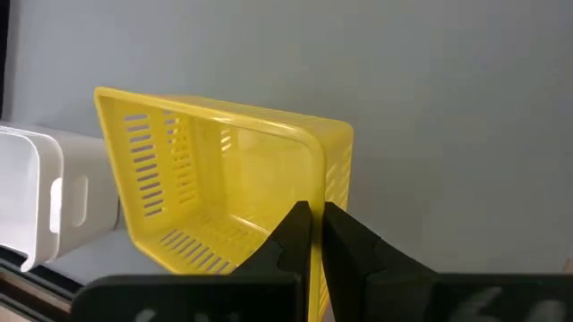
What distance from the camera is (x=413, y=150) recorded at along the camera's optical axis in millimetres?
294

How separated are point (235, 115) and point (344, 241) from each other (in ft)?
0.224

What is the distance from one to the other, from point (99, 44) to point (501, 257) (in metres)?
0.519

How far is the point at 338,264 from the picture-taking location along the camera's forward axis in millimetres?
75

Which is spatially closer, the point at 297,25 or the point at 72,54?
the point at 297,25

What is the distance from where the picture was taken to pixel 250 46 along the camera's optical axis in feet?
1.047

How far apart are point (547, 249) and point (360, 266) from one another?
325mm

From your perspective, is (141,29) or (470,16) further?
(141,29)

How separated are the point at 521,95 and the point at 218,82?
12.03 inches

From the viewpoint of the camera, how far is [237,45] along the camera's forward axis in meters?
0.322

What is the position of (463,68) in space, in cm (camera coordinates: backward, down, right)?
(-27.5, -9.1, 16.7)

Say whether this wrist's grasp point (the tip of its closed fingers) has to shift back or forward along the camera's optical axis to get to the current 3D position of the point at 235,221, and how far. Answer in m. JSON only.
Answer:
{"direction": "forward", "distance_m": 0.104}

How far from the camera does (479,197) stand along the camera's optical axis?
11.24 inches

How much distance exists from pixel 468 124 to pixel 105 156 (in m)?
0.411

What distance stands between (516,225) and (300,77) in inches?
10.32

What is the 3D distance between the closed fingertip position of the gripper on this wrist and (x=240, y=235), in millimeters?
108

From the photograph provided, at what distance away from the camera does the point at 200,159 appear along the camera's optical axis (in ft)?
0.721

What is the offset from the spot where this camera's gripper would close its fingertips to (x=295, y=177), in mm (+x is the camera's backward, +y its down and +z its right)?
(-67, -11, -6)

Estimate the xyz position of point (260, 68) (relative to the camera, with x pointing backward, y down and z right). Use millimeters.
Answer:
(-319, -105, -31)

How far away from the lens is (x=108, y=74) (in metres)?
0.364

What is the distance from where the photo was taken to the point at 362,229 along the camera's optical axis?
81 millimetres

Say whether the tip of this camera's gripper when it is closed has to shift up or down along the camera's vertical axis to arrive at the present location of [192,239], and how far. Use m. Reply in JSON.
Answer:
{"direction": "down", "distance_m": 0.034}

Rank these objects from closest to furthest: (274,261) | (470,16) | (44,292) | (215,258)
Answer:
(274,261) < (215,258) < (470,16) < (44,292)

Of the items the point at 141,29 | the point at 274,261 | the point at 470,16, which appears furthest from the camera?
the point at 141,29

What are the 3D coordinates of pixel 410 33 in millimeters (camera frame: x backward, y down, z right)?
(-282, -128, 119)

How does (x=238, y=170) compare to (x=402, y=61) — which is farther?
(x=402, y=61)

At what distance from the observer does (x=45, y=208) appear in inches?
11.50
